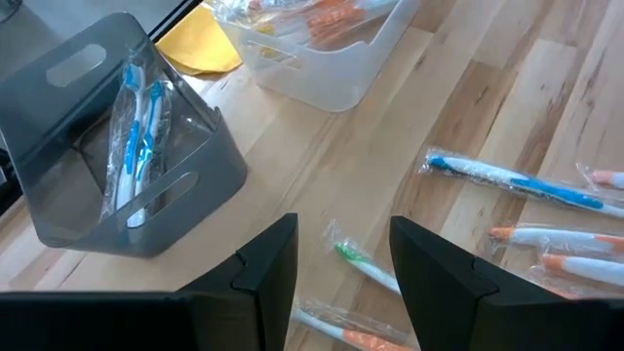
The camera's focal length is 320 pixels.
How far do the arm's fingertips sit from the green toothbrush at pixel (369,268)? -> Approximately 131 mm
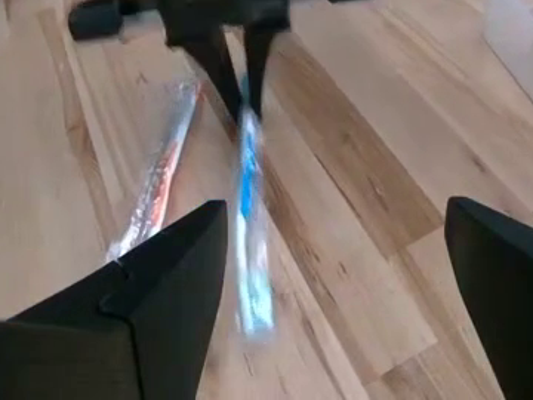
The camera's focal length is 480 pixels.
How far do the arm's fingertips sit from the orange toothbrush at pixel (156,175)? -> Approximately 234 mm
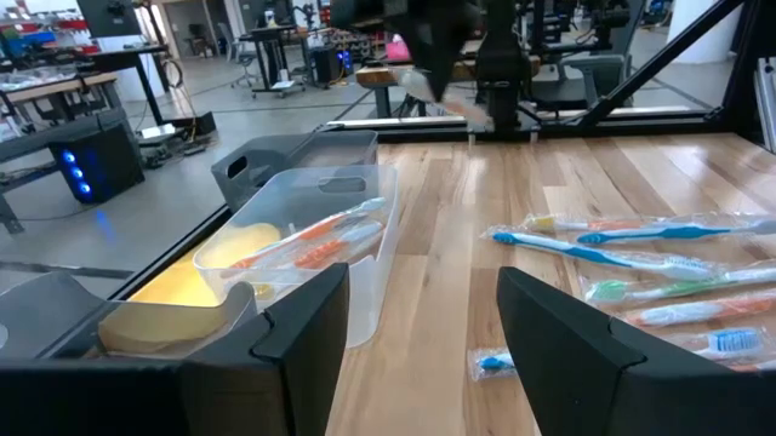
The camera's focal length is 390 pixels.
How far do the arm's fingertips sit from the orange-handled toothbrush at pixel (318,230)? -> Approximately 278 mm
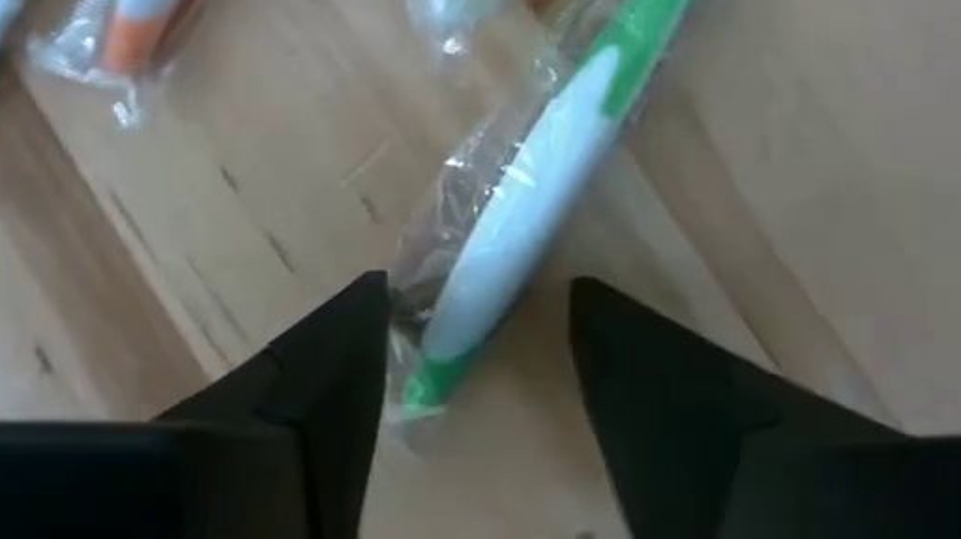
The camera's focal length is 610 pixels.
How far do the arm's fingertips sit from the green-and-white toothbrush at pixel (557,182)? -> Approximately 27 mm
